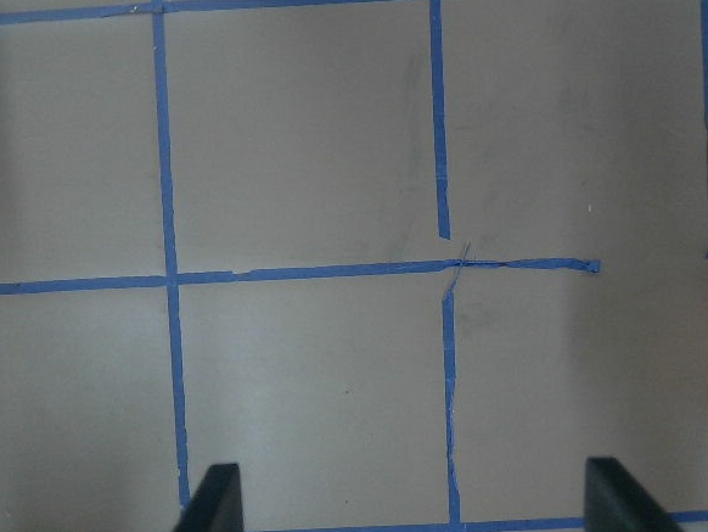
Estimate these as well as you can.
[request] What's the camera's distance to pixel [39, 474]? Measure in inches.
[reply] approx. 20.3 inches
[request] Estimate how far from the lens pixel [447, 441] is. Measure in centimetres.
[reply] approx. 50.3 centimetres
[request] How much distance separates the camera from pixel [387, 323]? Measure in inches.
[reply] approx. 19.7 inches
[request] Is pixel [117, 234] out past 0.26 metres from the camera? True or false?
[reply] true
